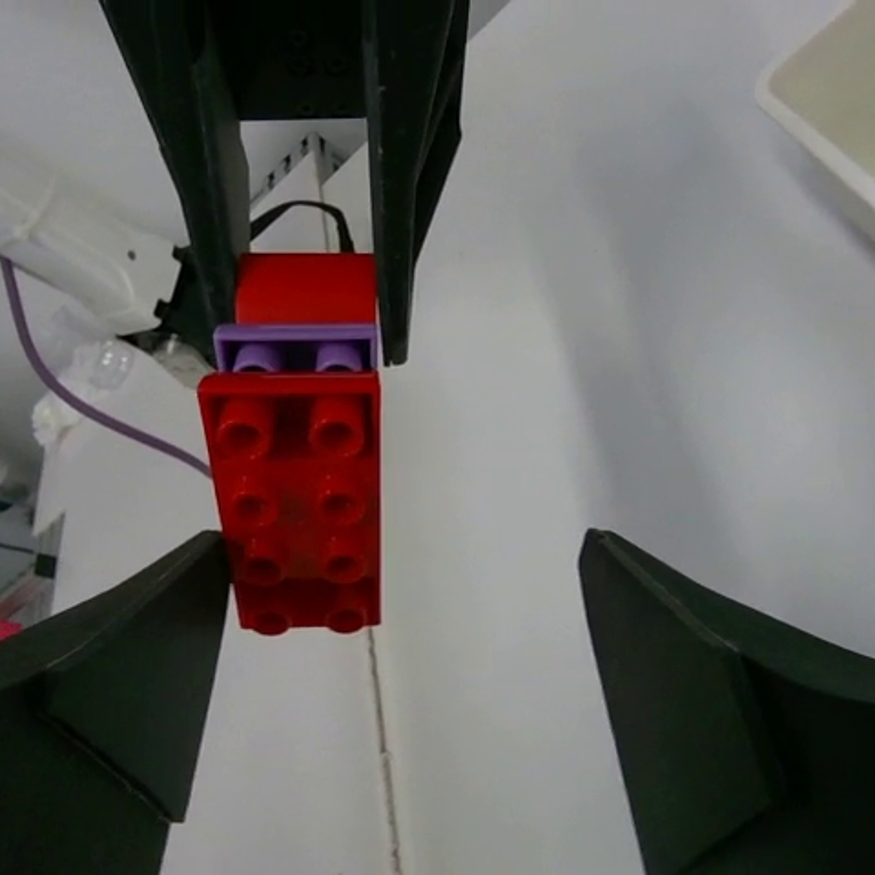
In the image, the sideways direction away from the white tray seen at column 848, row 92 for the gripper is left.
Best lateral move for the gripper to clear the purple brick seen at column 338, row 345: right.
The purple brick seen at column 338, row 345 is the target; the vertical direction the white tray seen at column 848, row 92 needs to travel in the image is down.
Pushing the white tray seen at column 848, row 92 to the purple brick seen at column 338, row 345 moves it, in depth from the camera, closer
